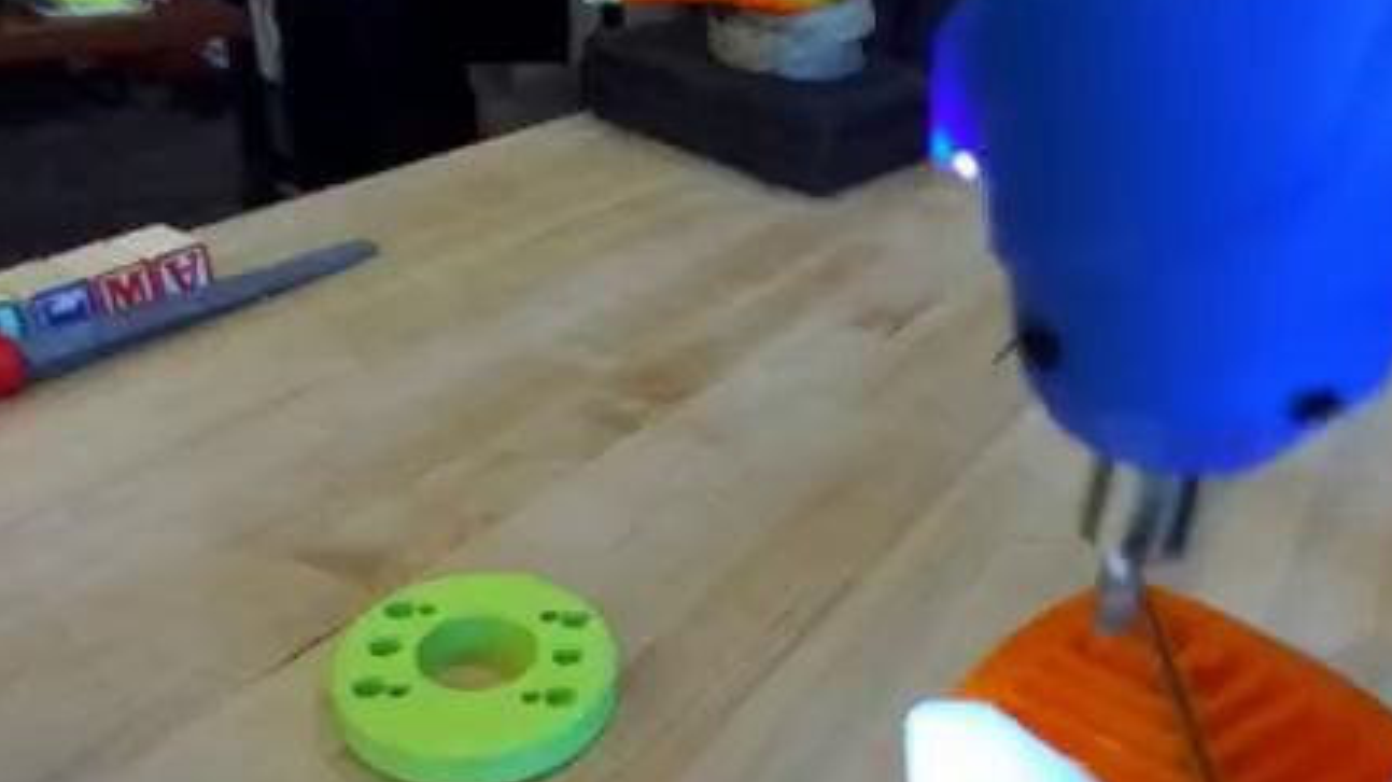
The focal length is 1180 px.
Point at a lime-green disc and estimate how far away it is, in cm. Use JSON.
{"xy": [479, 657], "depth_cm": 40.1}
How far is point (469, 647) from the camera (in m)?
0.400
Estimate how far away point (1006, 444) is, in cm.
57.8
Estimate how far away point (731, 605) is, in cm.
45.0
